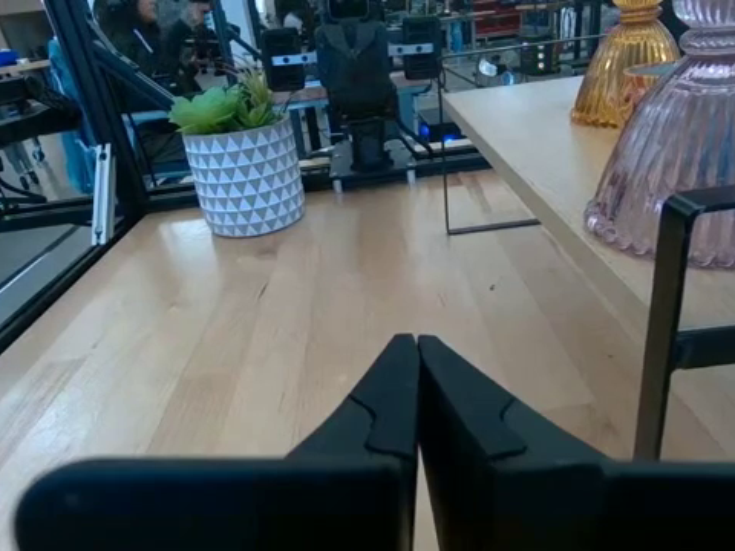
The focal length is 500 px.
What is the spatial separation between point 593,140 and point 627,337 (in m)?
0.15

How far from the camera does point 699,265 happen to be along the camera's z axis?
0.15 metres

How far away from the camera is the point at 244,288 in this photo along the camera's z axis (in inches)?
19.27

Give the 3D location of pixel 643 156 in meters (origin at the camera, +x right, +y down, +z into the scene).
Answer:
(0.094, -0.041, 0.169)

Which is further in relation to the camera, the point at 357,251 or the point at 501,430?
the point at 357,251

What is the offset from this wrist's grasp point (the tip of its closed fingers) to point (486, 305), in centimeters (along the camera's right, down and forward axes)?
(8.5, 0.6, 29.9)

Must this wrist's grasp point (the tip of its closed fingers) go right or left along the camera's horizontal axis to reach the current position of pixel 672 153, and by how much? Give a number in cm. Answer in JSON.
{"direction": "right", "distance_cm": 8.8}

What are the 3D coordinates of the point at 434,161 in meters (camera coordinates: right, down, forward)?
(0.095, -0.162, 0.711)

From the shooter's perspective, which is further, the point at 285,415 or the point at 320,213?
the point at 320,213

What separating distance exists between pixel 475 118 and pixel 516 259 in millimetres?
155

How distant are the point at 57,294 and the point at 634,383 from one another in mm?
553

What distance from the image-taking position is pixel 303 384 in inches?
13.78

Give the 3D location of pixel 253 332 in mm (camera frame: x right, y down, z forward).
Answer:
(-95, 48, 417)

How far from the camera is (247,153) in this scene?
57.4 centimetres

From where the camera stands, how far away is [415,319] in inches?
15.89

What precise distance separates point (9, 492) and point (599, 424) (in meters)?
0.35

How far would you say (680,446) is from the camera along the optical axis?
0.26 m

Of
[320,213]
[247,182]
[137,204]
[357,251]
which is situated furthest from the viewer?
[137,204]

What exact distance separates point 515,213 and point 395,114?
0.23 metres

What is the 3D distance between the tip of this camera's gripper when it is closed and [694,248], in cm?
9.9

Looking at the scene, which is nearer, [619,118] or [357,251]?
[619,118]

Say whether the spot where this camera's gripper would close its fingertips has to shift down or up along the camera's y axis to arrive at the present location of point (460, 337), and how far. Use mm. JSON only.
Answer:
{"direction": "down", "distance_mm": 28}

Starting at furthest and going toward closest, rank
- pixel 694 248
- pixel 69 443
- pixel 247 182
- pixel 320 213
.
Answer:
pixel 320 213 > pixel 247 182 > pixel 69 443 > pixel 694 248

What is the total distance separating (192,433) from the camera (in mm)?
321

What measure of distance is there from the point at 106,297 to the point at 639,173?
50.0cm

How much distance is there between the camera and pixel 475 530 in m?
0.07

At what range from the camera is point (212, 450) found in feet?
1.00
